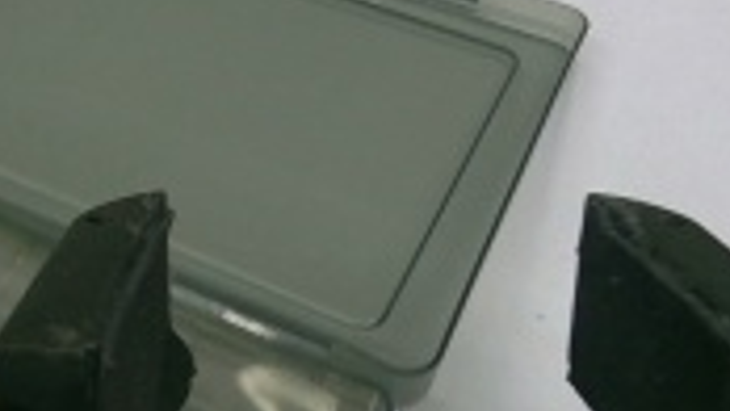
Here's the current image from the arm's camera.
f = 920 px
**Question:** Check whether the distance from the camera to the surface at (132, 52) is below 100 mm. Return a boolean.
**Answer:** false

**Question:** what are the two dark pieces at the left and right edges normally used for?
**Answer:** gripping objects

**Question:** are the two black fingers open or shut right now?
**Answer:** open

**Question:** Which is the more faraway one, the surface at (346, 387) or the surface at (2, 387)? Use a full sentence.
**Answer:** Of the surface at (346, 387) and the surface at (2, 387), the more distant from the viewpoint is the surface at (346, 387).

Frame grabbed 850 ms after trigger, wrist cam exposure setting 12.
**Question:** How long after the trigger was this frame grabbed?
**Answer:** The frame was grabbed 850 ms after the trigger.

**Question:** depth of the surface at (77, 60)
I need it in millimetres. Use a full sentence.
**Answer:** In this image, the depth of the surface at (77, 60) is roughly 244 mm.

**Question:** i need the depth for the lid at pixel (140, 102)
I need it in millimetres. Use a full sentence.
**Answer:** The lid at pixel (140, 102) has a depth from the camera of 236 mm.

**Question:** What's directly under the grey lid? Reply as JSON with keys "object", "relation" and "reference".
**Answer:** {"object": "clear plastic container", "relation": "under", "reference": "grey lid"}

